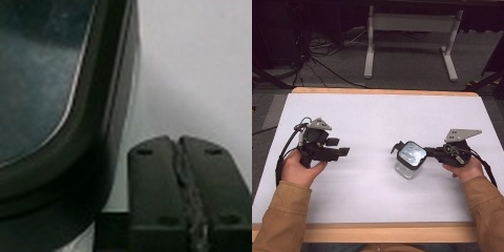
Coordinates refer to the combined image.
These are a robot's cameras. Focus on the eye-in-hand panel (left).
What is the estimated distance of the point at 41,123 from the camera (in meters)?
0.083

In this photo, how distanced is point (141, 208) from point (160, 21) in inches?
6.14

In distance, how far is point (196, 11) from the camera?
0.230 meters

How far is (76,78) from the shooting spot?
3.47 inches

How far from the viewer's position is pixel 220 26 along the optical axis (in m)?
0.223

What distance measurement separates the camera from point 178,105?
19.8 centimetres

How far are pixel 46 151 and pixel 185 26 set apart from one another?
0.156m

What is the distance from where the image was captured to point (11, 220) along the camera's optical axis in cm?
8.2

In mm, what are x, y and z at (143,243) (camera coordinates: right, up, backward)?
(3, -17, -77)

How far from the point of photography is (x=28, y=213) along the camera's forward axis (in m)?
0.082

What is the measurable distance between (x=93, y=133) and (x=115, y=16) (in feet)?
0.085

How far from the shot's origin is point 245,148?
183 mm

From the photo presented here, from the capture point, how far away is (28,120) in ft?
0.274

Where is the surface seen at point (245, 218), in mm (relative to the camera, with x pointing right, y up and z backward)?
(17, -13, -78)

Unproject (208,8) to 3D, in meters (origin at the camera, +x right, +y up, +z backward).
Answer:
(0.035, 0.049, -0.231)
